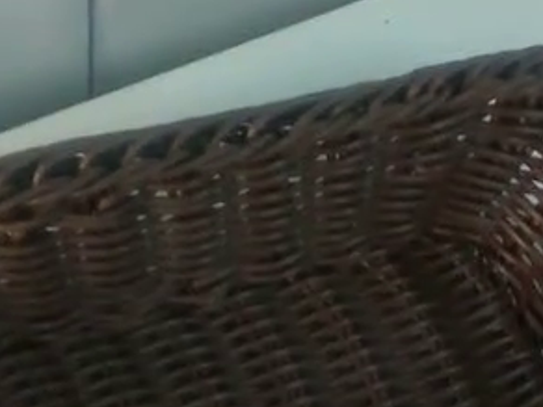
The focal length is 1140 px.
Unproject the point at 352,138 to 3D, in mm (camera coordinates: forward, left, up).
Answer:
(318, -23, 18)

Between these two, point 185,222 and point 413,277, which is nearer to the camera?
point 185,222

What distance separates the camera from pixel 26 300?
317mm

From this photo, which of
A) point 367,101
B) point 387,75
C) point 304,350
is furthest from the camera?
point 387,75

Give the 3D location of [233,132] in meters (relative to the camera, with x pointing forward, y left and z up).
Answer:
(0.306, 0.010, 0.019)

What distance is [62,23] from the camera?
1.260ft

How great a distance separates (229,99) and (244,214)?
0.252 ft

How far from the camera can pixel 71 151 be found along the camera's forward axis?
0.973 feet

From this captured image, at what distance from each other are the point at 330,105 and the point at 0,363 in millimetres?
119

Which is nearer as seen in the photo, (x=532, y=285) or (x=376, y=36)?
(x=532, y=285)

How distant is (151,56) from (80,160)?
135 mm

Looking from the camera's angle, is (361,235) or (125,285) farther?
(361,235)

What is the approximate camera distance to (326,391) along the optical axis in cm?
33.5

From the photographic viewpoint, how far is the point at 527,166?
0.34 metres

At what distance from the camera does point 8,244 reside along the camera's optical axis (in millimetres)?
300

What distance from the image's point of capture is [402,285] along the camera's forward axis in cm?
35.2

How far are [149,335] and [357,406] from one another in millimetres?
65

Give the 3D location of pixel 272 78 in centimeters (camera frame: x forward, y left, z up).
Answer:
(39.6, 0.0, 4.3)

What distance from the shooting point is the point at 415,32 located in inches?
16.26

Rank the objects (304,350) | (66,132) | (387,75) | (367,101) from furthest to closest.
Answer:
1. (387,75)
2. (66,132)
3. (304,350)
4. (367,101)

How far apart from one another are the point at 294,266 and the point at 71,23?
0.12 metres

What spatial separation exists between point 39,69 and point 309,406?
0.508 feet

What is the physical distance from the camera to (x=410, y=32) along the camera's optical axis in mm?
413
